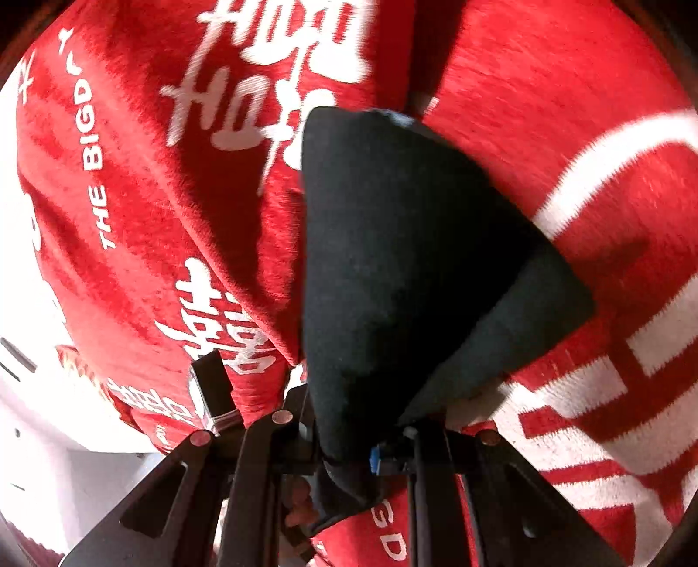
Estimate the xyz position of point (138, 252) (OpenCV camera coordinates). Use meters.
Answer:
(-0.228, -0.053, 0.234)

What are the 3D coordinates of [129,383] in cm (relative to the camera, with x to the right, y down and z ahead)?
(-46.9, 18.3, 43.2)

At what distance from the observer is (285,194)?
192 mm

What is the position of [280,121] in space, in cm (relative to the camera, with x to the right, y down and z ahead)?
(-4.6, -13.0, 16.1)

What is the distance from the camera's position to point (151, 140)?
12.6 centimetres

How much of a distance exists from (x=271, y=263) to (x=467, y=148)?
0.179 meters

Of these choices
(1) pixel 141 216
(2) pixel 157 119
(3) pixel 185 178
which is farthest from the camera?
(1) pixel 141 216

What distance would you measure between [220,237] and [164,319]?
18.0cm

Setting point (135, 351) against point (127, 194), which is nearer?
point (127, 194)

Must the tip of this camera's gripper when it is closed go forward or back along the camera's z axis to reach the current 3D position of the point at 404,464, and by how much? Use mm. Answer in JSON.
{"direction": "back", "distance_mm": 57}

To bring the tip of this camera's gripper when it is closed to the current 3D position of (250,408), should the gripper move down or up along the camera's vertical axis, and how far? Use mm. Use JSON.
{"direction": "down", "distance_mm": 171}

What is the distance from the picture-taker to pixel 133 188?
19.0 centimetres

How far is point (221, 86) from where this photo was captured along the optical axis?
0.127 m

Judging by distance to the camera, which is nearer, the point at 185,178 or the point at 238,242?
the point at 185,178

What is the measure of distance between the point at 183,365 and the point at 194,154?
322 millimetres

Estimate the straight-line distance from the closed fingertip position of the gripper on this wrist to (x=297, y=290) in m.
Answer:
0.140

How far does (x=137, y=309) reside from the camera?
0.288 meters

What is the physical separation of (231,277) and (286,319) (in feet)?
0.258

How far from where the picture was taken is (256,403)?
46.4 cm

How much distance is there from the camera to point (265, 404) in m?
0.494

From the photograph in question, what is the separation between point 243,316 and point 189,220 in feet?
0.458

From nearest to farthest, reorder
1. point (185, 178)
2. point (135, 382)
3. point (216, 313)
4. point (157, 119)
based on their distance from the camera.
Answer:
point (157, 119) < point (185, 178) < point (216, 313) < point (135, 382)

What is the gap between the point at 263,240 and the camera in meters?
0.217

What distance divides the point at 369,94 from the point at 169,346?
0.388 m

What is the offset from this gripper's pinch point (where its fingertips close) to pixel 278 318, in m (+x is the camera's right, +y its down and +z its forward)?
(-0.066, -0.018, 0.137)

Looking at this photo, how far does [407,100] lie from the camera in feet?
0.463
